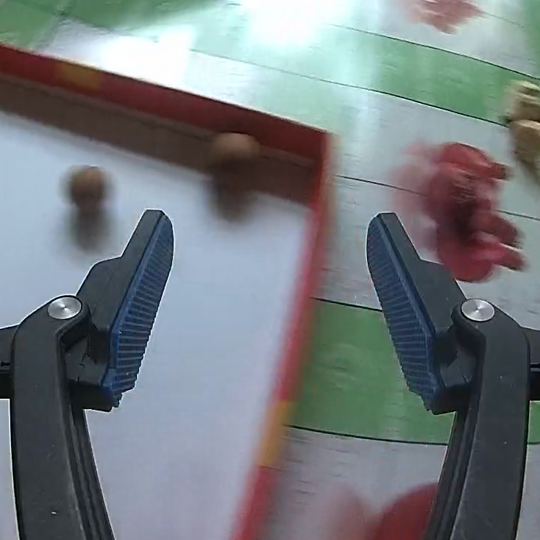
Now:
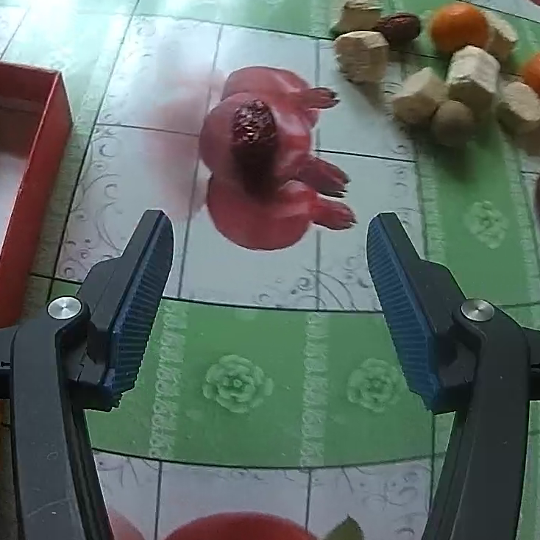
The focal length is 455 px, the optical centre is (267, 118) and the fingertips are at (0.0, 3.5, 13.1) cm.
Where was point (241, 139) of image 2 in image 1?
[457, 199]
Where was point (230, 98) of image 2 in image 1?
[439, 166]
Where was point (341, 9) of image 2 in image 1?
[515, 102]
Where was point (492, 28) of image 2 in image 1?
out of view
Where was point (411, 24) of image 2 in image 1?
out of view
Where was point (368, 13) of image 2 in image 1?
[537, 108]
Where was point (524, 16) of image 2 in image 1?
out of view
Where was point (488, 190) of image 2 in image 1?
out of view
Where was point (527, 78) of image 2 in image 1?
out of view
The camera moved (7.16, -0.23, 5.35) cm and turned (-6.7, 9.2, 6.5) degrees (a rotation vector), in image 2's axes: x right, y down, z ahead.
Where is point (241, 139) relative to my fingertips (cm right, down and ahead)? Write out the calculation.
Match in image 1: (457, 199)
Lens distortion: too large to triangulate
Depth by eye ≈ 16.8 cm
Right of the camera = (x - centre x) · depth / focal length = (241 - 267) · 16.8 / 455 = -1.0 cm
Down from the camera = (y - centre y) · depth / focal length = (139 - 118) · 16.8 / 455 = 0.8 cm
Offset = (right, down, depth) - fingertips = (-1.0, 0.8, 16.8) - (0.0, 3.5, 13.1) = (-1.0, -2.7, 3.7) cm
Is that point where the fingertips would close? no
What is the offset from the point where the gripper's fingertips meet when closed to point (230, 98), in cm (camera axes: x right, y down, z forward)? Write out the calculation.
Match in image 1: (439, 166)
Lens distortion: too large to triangulate
Depth by eye ≈ 19.4 cm
Right of the camera = (x - centre x) · depth / focal length = (230 - 267) · 19.4 / 455 = -1.6 cm
Down from the camera = (y - centre y) · depth / focal length = (98 - 118) · 19.4 / 455 = -0.9 cm
Offset = (right, down, depth) - fingertips = (-1.6, -0.9, 19.4) - (0.0, 3.5, 13.1) = (-1.6, -4.4, 6.3) cm
Is that point where the fingertips would close? no
